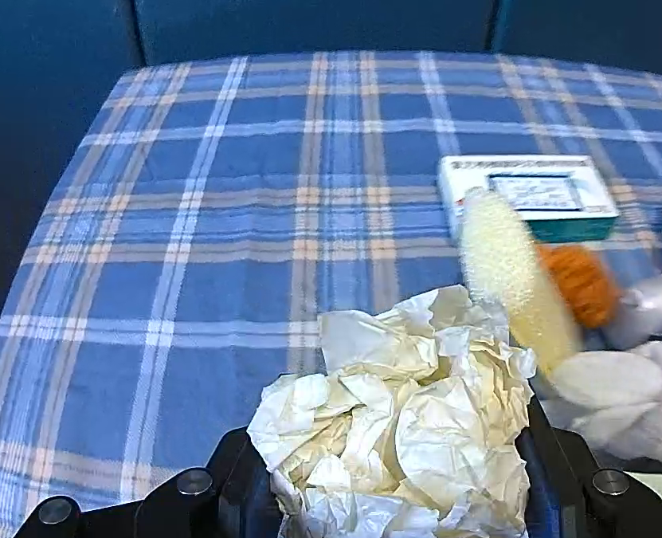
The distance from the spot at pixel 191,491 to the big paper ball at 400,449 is 38 mm.
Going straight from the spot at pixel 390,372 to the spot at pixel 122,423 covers 144 mm.
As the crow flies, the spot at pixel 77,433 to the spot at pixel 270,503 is 142 mm.
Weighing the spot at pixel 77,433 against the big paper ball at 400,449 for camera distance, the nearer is the big paper ball at 400,449.
